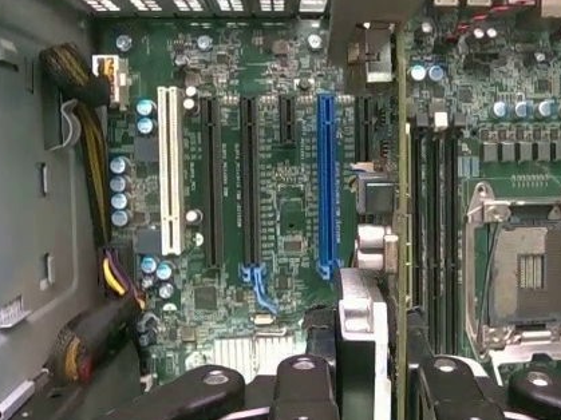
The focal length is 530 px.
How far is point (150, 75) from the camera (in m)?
0.279
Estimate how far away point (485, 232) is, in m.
0.296
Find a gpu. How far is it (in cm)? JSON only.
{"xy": [363, 320], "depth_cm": 12.9}
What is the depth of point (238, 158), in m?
0.284
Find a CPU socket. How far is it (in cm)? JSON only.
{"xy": [534, 266], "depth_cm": 30.0}
